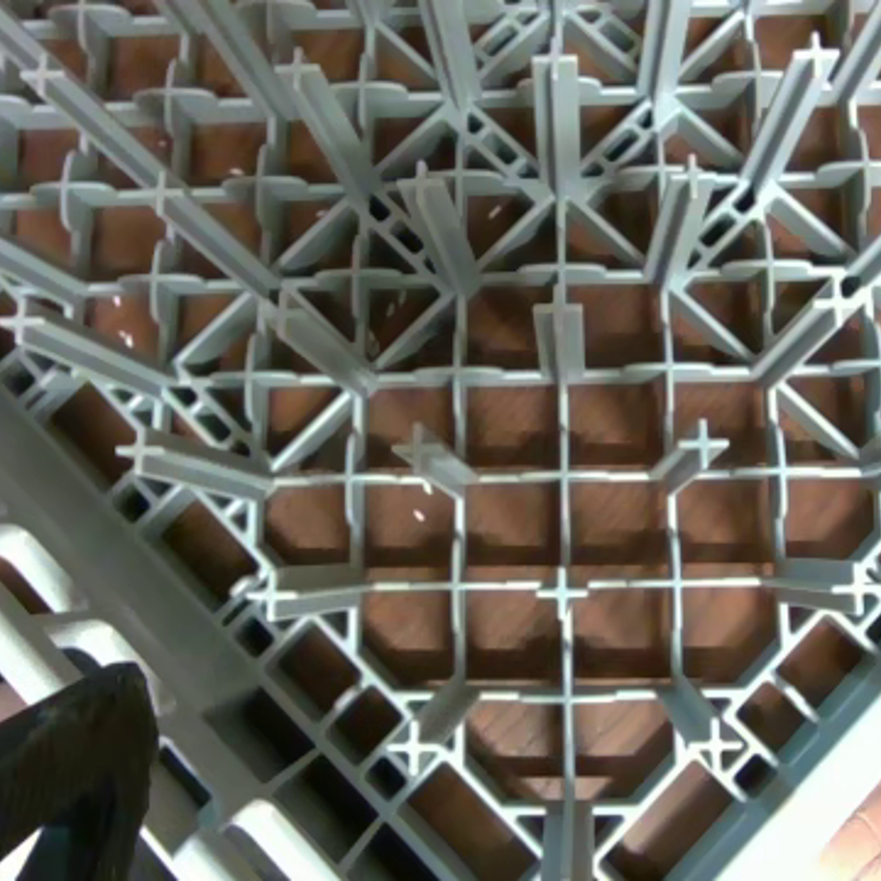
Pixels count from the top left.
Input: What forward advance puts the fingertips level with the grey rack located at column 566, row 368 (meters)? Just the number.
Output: 0.178
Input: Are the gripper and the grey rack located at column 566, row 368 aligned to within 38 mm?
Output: yes
